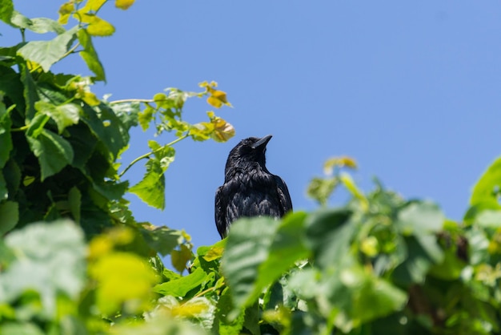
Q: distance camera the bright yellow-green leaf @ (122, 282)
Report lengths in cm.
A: 140.6 cm
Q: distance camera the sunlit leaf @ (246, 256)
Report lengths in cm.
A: 157.0 cm
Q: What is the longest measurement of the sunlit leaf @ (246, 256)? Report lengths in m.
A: 0.127 m
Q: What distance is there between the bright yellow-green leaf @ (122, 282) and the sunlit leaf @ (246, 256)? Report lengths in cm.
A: 21.6 cm
